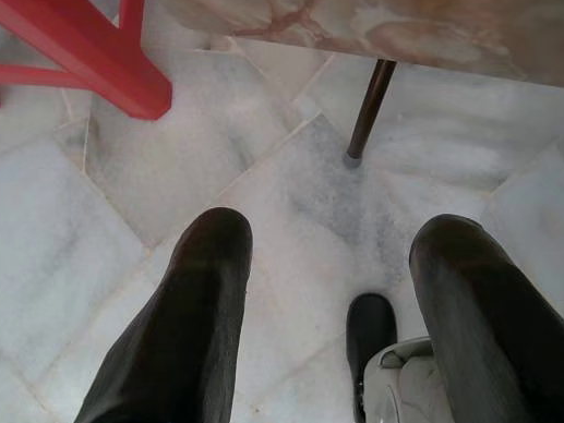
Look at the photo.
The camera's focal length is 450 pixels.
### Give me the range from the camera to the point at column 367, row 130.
55.7 centimeters.

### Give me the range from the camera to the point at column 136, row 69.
61.0 centimeters.

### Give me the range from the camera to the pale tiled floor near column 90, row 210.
70.9 centimeters.

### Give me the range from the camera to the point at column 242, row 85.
69.0 centimeters.

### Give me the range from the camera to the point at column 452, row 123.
64.3 centimeters.

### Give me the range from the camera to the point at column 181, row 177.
69.2 centimeters.

